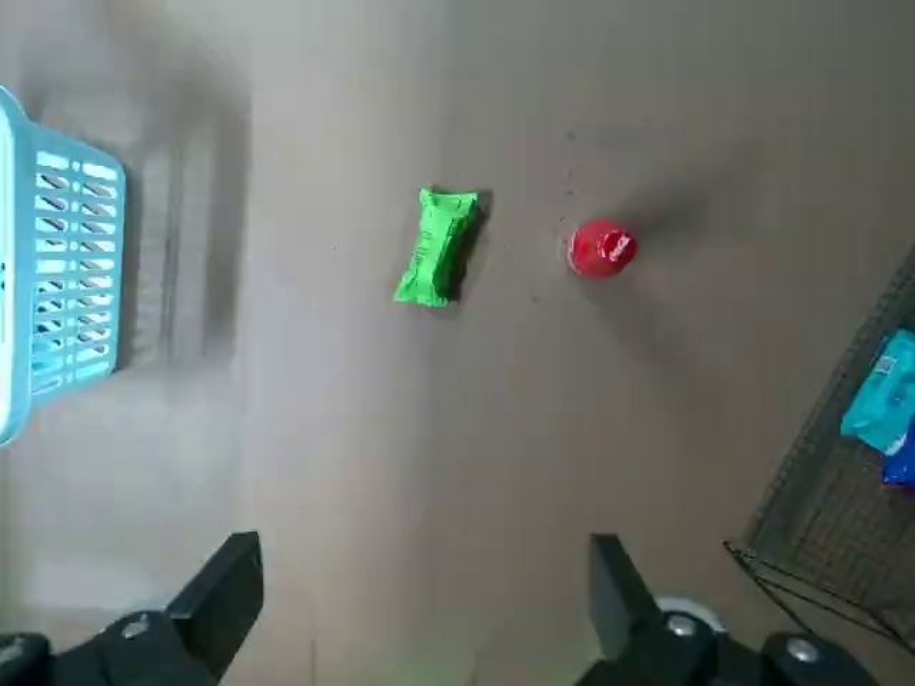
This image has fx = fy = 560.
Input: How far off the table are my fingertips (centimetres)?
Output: 45.6
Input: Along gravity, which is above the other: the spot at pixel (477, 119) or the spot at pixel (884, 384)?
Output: spot at pixel (884, 384)
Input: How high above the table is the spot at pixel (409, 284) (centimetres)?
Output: 2.4
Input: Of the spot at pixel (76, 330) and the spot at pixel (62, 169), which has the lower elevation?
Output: spot at pixel (76, 330)
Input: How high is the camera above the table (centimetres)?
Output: 60.0
